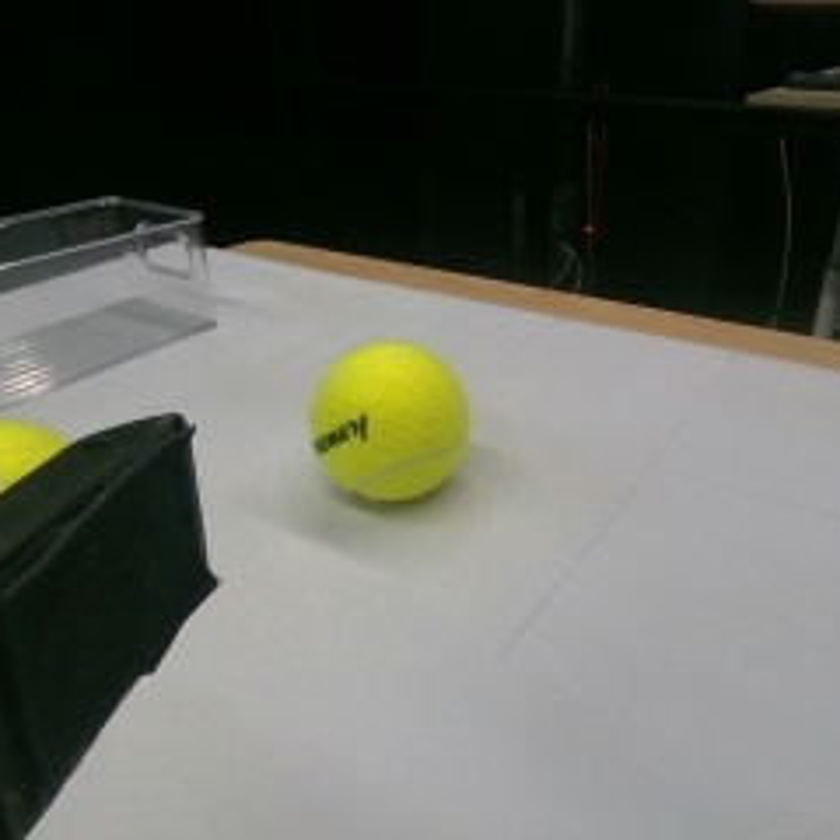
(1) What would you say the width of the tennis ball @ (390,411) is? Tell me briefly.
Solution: From the image, the width of the tennis ball @ (390,411) is estimated at 62 mm.
